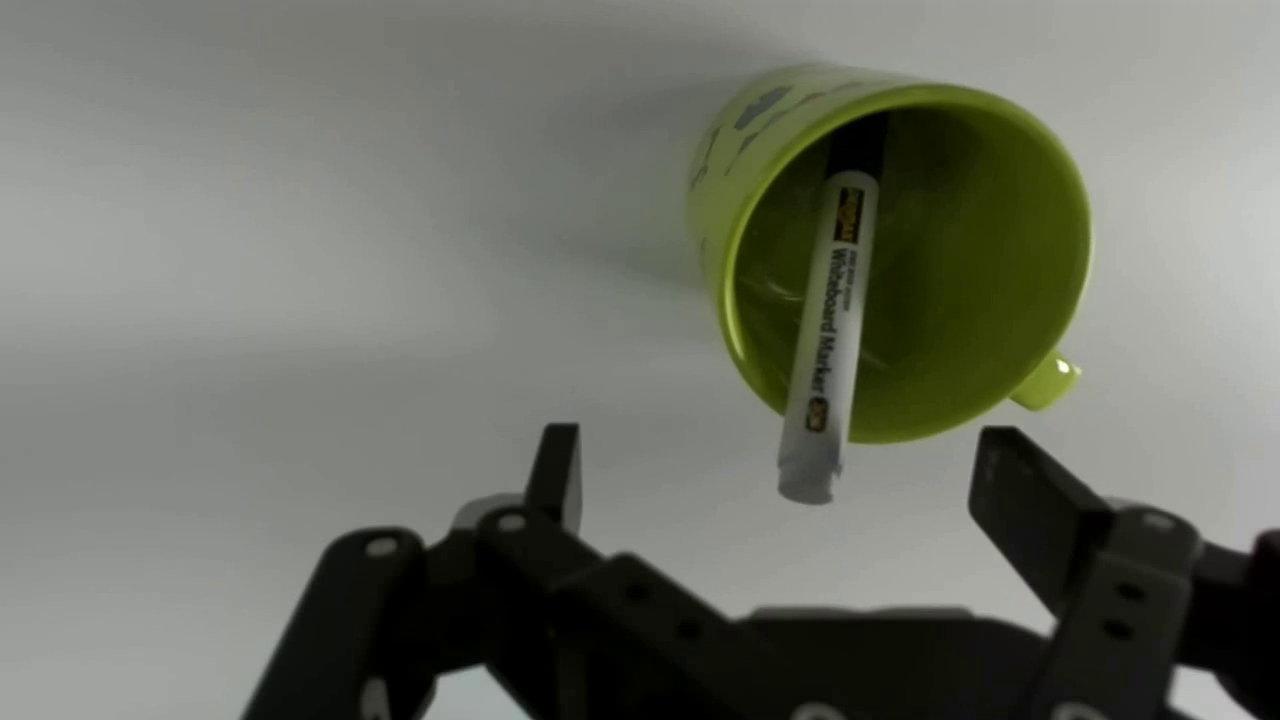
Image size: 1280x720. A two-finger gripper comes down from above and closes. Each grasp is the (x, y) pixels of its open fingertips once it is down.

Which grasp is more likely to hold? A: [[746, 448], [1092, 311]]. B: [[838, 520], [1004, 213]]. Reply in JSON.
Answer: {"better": "A", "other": "slips"}

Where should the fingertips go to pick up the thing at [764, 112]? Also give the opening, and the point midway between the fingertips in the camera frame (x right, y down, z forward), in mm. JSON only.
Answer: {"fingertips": [[721, 395], [1083, 319]], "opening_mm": 90, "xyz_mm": [63, -1, 182]}

